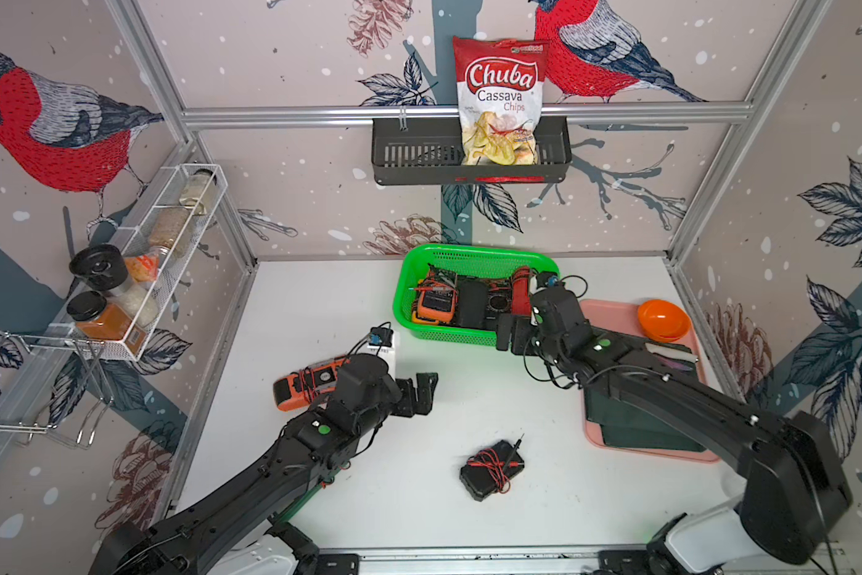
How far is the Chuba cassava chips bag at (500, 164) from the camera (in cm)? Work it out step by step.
Opposite edges: (463, 165), (537, 163)
Actual size ≈ 14.8 cm
Size in the image = √((537 - 463)² + (165 - 163)²) = 74 px
Focal length ≈ 450 px
Depth = focal length · actual size / size in the image = 450 · 14.8 / 74 = 90.0 cm
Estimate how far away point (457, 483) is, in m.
0.840
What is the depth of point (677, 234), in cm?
121.8
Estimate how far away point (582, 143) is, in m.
1.055
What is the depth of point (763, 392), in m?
0.954
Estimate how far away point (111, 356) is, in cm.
65.1
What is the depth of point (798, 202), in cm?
83.8
